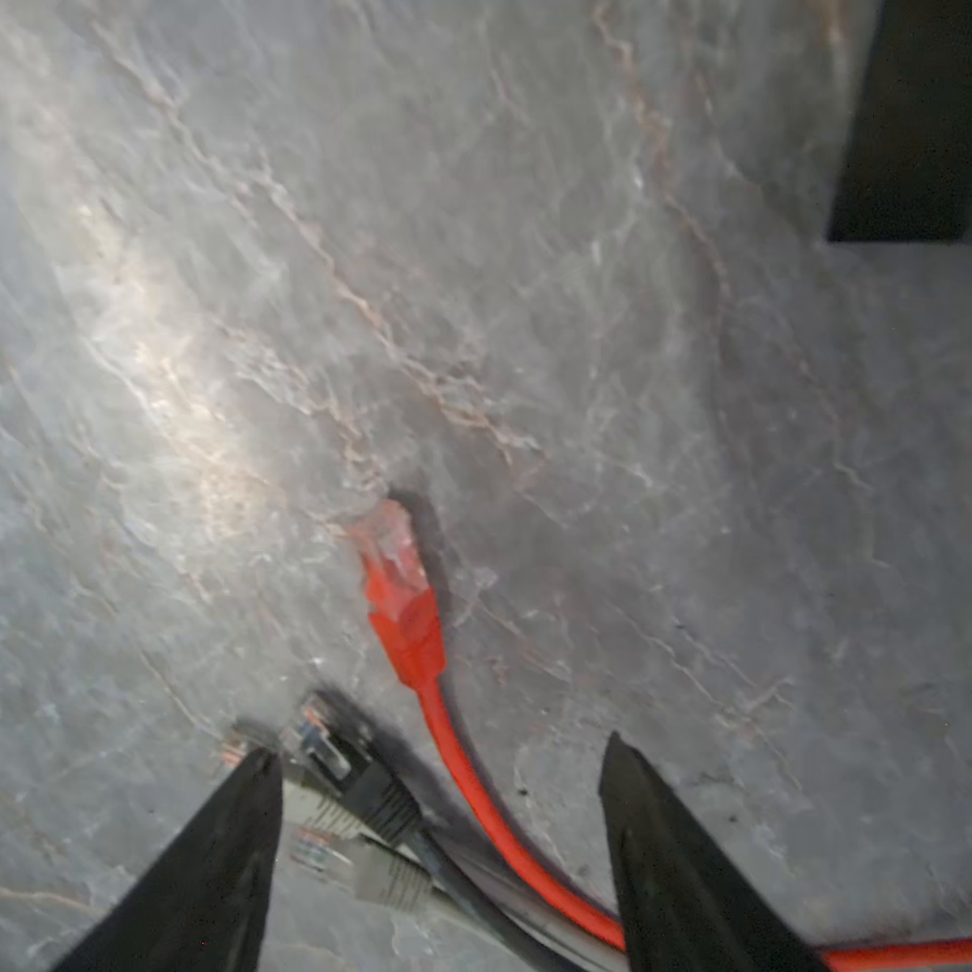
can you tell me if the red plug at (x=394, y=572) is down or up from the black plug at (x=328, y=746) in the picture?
up
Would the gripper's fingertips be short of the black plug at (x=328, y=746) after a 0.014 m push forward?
yes
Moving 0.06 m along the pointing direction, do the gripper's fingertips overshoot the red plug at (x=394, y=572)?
yes
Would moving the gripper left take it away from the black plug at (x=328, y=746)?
no
